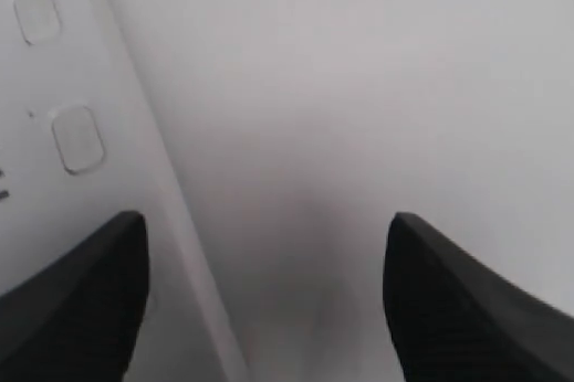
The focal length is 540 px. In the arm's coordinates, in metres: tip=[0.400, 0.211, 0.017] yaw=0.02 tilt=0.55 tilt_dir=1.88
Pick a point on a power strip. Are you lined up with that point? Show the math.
Power strip: pixel (34, 141)
Where the gripper would land: (284, 266)
Gap right in the picture ≈ -0.065 m
Gap up in the picture ≈ 0.033 m
Picture right, in the arm's axes = (cos(yaw), sin(yaw)) = (cos(0.02), sin(0.02)) = (1.000, 0.020)
Picture up, in the arm's axes = (-sin(yaw), cos(yaw)) = (-0.020, 1.000)
Move = gap right · picture right + gap up · picture up = -0.065 · (1.000, 0.020) + 0.033 · (-0.020, 1.000) = (-0.066, 0.032) m
New position = tip + move = (0.400, 0.211) + (-0.066, 0.032) = (0.334, 0.243) m
Length of the move = √((-0.066)² + 0.032²) = 0.073 m
Lined up (within 0.02 m)? 0.073 ≥ 0.02, so no
